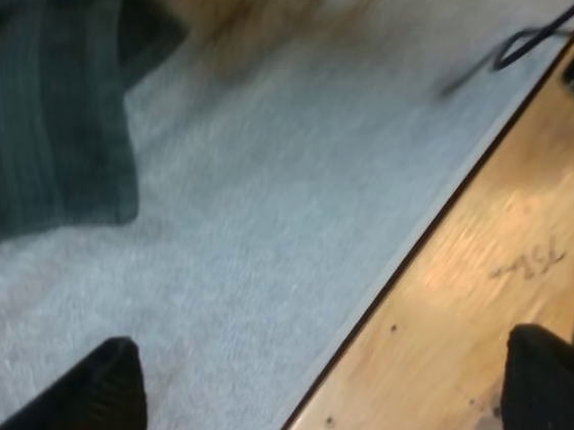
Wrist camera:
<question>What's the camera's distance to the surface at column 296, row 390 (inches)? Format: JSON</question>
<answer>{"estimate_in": 13.1}</answer>
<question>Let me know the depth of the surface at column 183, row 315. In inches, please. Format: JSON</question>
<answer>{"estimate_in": 12.7}</answer>
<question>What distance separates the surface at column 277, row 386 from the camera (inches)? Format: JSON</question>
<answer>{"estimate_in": 13.0}</answer>
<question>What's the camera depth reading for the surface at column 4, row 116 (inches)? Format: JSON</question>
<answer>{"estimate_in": 12.6}</answer>
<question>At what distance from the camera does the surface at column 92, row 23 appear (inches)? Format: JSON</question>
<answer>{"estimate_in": 13.7}</answer>
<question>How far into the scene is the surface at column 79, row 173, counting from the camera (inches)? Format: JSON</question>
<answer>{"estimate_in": 12.7}</answer>
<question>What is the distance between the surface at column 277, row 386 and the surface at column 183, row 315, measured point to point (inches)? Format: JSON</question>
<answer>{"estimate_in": 2.4}</answer>
